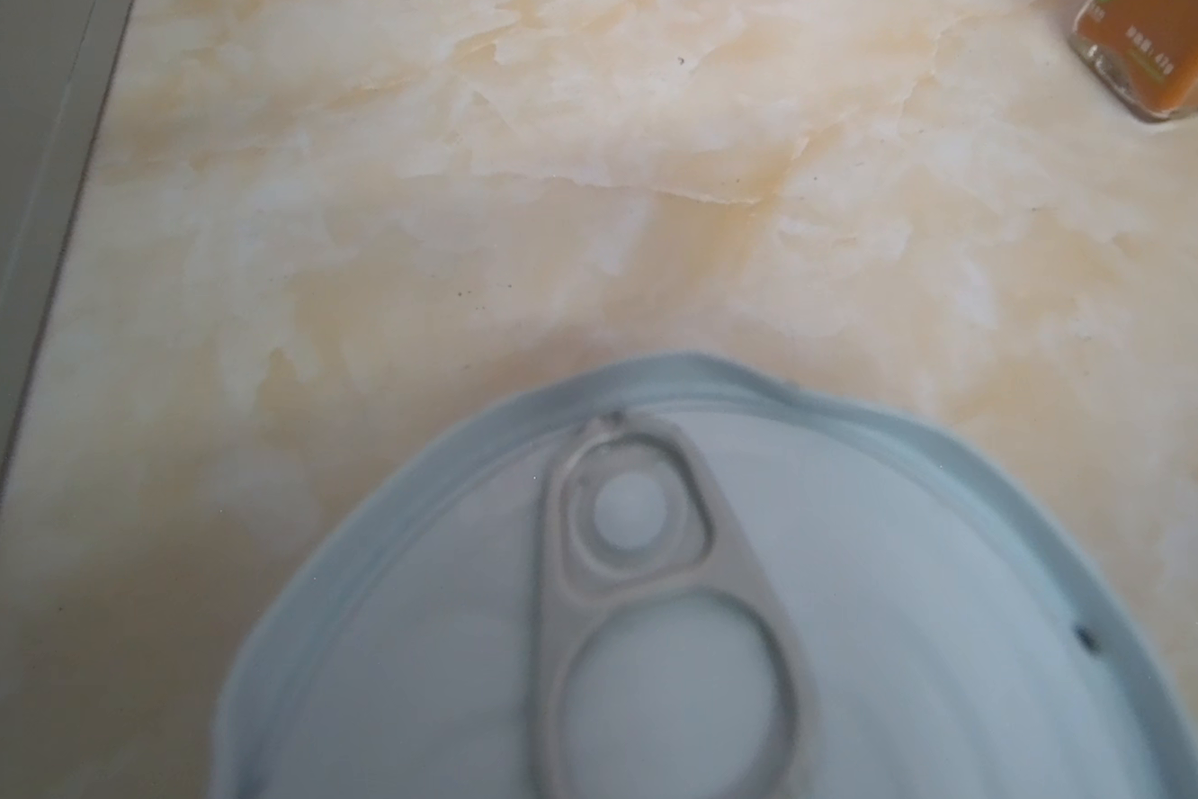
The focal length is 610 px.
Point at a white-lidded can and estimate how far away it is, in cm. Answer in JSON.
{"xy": [719, 658], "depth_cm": 9.6}
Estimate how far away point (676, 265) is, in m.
0.14
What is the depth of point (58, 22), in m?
0.16
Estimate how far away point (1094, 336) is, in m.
0.13
